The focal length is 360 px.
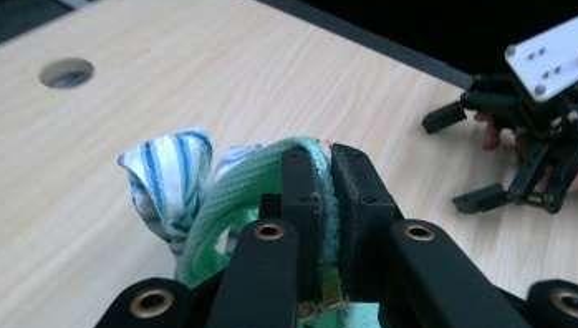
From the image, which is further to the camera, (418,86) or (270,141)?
(418,86)

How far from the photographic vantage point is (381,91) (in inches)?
15.84

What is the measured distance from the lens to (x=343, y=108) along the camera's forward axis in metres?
0.377

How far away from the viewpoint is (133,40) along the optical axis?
40.1 centimetres

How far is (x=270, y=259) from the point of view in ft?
0.211

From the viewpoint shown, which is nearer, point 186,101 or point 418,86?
point 186,101

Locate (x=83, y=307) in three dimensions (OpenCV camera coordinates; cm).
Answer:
(-13.1, 9.1, 23.1)

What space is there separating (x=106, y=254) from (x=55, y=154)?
0.349 ft

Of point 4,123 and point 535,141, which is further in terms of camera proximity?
point 4,123

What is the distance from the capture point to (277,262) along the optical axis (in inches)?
2.49

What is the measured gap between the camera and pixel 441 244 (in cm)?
6.9

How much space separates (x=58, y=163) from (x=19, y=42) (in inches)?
7.19

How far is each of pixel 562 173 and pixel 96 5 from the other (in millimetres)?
509

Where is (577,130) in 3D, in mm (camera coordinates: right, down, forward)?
(204, -24, 251)

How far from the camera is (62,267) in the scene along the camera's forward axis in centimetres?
24.4

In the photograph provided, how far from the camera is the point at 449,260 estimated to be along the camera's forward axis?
64 mm

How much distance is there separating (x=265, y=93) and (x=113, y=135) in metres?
0.151
